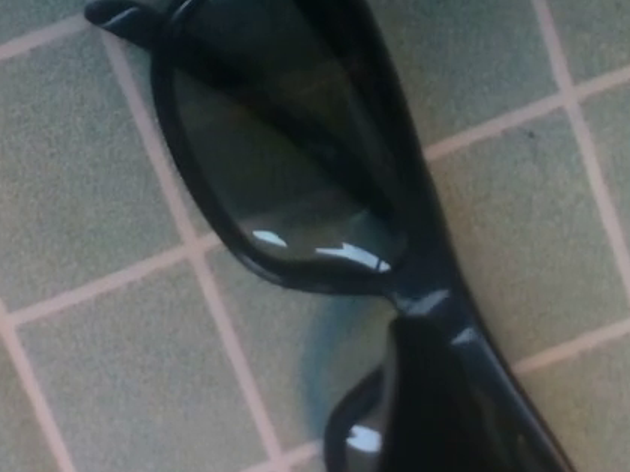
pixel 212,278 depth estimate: 0.188 m
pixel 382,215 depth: 0.183 m
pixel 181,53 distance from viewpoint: 0.174 m
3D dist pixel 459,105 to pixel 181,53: 0.058 m
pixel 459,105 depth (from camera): 0.191 m
